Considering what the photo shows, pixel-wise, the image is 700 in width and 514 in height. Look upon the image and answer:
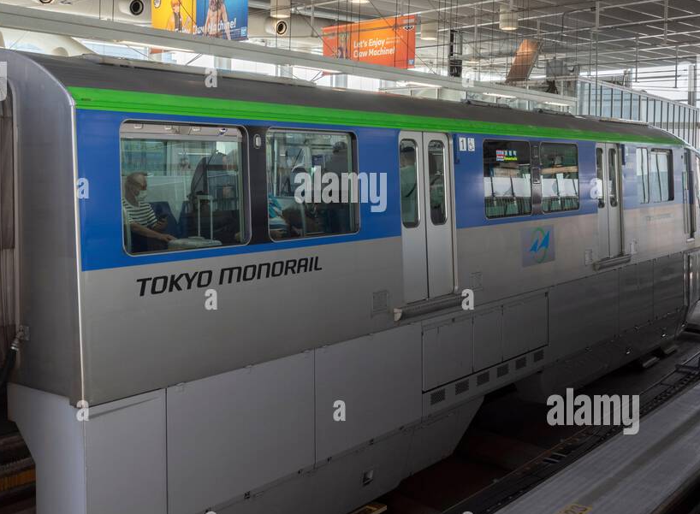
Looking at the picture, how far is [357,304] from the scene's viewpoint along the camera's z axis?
7303 millimetres

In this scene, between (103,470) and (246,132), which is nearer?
(103,470)

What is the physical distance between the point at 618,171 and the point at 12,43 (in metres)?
15.5

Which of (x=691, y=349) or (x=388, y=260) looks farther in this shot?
(x=691, y=349)

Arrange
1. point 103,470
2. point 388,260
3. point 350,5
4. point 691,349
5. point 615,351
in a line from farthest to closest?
point 350,5
point 691,349
point 615,351
point 388,260
point 103,470

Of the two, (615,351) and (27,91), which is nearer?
(27,91)

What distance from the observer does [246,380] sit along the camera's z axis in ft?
20.5

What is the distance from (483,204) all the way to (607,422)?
3255mm

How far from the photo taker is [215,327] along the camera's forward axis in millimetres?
5978

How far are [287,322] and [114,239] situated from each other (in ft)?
5.65

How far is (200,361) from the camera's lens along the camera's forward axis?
5887mm

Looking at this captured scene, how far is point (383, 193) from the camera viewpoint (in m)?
7.60

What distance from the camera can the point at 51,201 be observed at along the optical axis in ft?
17.5

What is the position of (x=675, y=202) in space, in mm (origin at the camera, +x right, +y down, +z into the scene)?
(5197, -877, 13678)

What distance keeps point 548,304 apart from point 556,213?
1.10 metres

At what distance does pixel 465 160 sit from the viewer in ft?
28.4

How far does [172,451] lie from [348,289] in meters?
2.17

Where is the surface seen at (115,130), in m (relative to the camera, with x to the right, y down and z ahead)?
(-1.50, -0.81, 5.41)

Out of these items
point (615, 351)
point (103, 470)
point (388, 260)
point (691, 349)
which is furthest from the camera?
point (691, 349)

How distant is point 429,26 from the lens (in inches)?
1063

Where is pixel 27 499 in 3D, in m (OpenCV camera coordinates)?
(-2.05, 1.54, 5.45)

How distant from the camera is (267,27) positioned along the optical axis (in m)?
24.0

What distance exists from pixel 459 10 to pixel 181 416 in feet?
67.6
